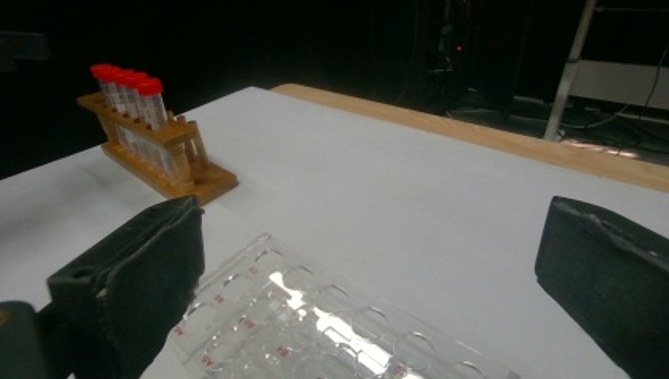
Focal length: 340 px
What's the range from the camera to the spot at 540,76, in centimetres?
195.7 cm.
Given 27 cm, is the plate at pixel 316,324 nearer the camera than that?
Yes.
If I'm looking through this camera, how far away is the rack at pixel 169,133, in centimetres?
33.2 cm.
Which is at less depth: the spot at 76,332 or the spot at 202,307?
The spot at 76,332.
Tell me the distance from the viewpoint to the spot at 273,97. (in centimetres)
64.1 cm.
